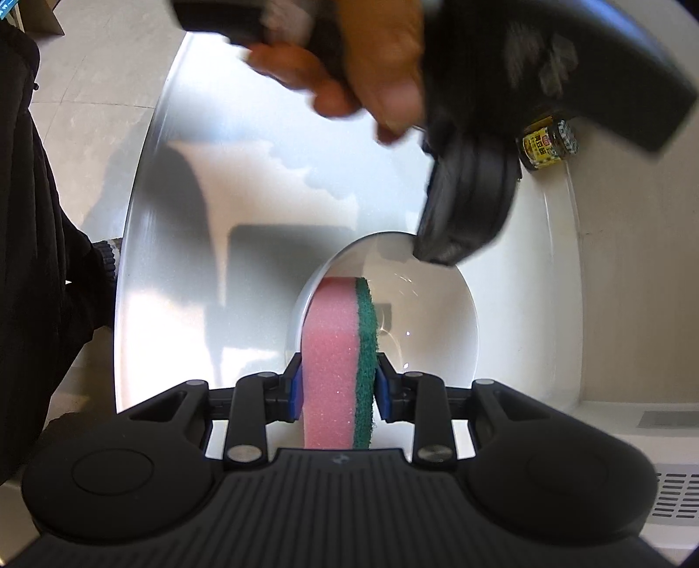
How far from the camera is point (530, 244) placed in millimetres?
424

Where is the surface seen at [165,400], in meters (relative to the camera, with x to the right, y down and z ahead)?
(-0.050, 0.032, 0.077)

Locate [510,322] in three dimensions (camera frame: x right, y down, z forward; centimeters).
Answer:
(21.3, 4.7, 38.7)

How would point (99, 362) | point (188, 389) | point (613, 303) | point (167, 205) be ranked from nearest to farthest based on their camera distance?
point (188, 389) → point (167, 205) → point (613, 303) → point (99, 362)

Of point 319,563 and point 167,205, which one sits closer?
point 319,563

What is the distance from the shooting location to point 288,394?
9.8 centimetres

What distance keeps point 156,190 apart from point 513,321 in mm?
424

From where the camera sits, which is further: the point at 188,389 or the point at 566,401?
the point at 566,401

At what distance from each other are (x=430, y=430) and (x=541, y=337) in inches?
17.78

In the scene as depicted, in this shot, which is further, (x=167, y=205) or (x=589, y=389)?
(x=589, y=389)

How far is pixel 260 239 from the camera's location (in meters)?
0.242

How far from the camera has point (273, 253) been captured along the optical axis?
245mm

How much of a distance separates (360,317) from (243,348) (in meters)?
0.134

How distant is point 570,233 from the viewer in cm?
43.0

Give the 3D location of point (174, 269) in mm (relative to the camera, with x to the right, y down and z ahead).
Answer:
(-124, -12, 213)

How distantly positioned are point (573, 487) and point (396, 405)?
0.063 m

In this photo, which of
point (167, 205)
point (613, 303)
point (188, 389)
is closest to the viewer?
point (188, 389)

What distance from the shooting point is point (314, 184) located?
0.842ft

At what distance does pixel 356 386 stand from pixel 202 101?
24.8cm

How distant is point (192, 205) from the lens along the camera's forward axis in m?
0.220

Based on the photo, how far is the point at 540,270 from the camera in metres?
0.434

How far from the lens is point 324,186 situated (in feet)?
0.851

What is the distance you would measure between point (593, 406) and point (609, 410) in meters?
0.033
